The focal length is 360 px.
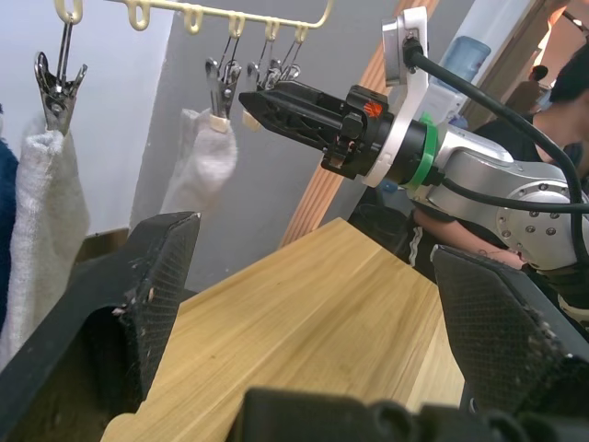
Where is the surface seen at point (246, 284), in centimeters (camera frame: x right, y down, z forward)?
(-6.0, 8.0, 45.4)

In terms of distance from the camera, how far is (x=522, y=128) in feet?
0.657

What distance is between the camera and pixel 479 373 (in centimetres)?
7.9

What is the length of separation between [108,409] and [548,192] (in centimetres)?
26.5

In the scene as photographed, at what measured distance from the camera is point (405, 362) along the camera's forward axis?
413 mm

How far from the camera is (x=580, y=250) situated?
233 millimetres

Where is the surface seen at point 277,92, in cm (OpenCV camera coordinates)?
(-1.1, -8.8, 24.8)

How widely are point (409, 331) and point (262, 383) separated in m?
0.211

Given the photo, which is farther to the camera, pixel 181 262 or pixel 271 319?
pixel 271 319

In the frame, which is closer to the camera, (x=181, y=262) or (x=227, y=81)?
(x=181, y=262)

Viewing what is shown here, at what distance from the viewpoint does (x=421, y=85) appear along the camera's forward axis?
0.228 m

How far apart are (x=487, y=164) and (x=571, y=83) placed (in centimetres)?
79.9

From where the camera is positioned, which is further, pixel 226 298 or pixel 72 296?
pixel 226 298

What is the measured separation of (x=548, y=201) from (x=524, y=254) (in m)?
0.049

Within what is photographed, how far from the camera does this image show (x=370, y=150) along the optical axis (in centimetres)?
24.7

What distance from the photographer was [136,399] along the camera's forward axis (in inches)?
2.70

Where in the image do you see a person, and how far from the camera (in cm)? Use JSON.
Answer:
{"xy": [563, 102], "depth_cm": 82.1}

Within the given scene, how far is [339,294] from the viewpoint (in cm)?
49.0
